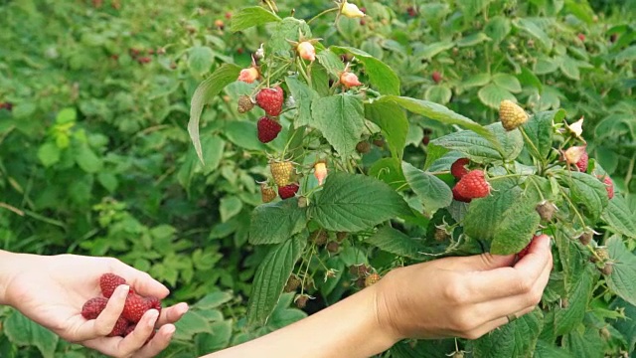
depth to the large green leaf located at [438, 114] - 0.856 metres
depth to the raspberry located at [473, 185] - 0.877 metres
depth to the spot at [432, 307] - 0.868 metres
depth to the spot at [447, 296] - 0.851 metres
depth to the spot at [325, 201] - 0.977 metres
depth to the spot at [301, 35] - 0.913 metres
